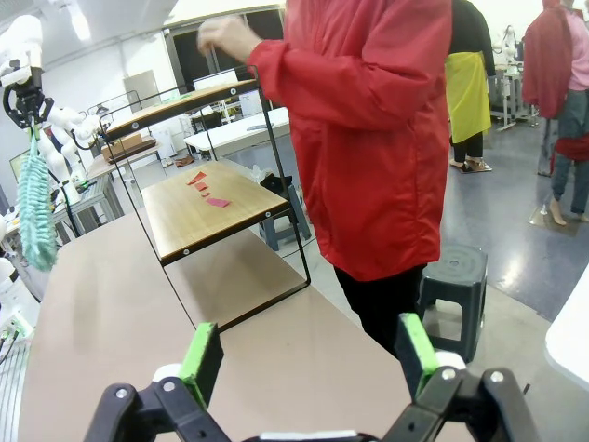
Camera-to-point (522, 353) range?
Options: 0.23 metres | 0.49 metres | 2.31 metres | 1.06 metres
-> 1.06 metres
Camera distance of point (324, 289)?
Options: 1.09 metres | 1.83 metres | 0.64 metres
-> 1.83 metres
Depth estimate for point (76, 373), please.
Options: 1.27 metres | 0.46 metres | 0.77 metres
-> 0.46 metres
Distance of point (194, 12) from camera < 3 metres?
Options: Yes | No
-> No
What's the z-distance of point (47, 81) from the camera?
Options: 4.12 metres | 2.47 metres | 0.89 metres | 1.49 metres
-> 4.12 metres
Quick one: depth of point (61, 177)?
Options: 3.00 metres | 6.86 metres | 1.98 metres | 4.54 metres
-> 1.98 metres
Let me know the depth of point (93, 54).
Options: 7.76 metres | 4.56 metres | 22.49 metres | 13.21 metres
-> 4.56 metres
